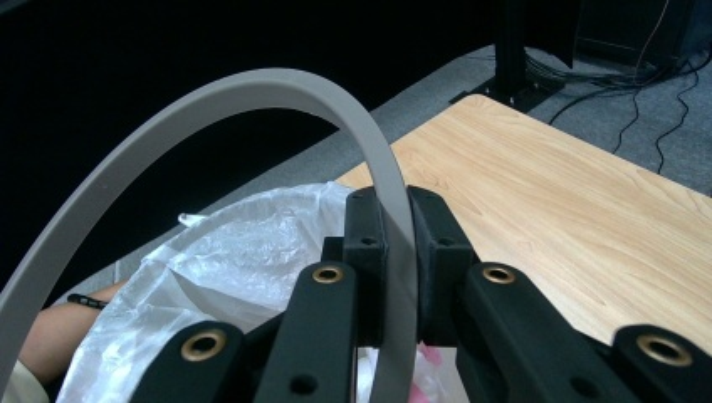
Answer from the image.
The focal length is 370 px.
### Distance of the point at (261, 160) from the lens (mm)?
1307 mm

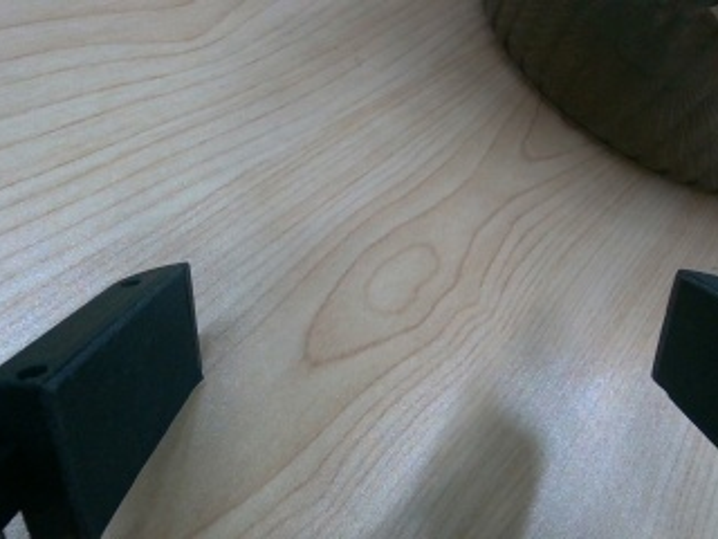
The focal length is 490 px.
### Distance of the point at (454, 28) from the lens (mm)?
181 mm

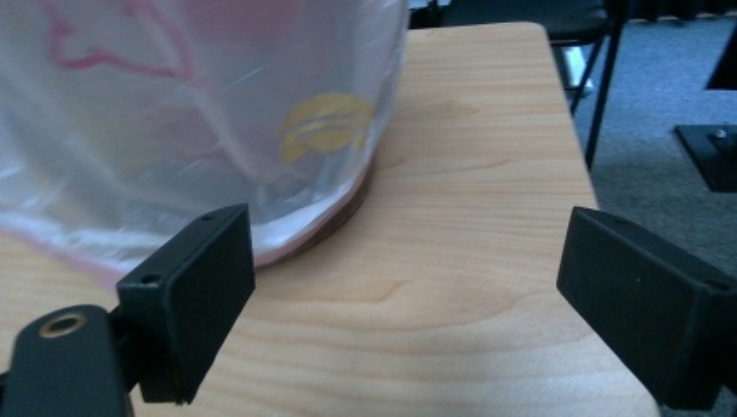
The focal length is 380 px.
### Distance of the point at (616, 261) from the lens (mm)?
78 mm

